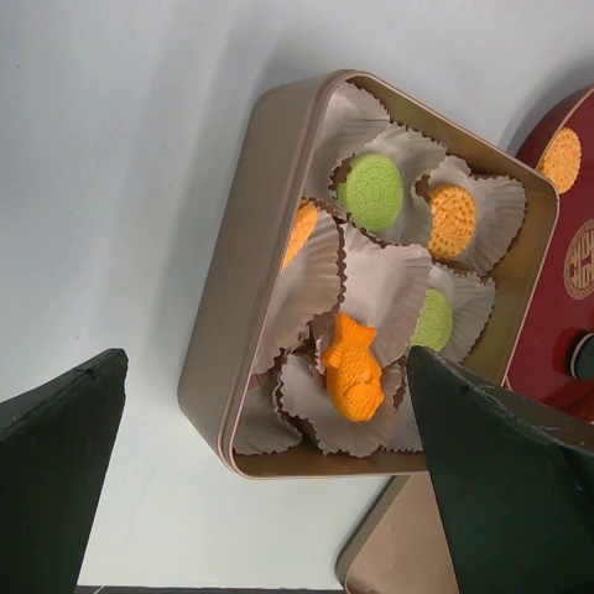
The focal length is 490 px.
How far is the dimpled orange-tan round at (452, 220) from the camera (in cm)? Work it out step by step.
Real span ≈ 4.6 cm
Edge pixels: (451, 258), (453, 185)
Apparent span = √((453 − 451)² + (258 − 185)²) = 73 px
Depth = focal length × real span ÷ apparent span = 490 × 4.6 ÷ 73 = 30.9 cm
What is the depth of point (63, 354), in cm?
21.7
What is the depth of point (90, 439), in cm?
12.1
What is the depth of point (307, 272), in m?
0.259
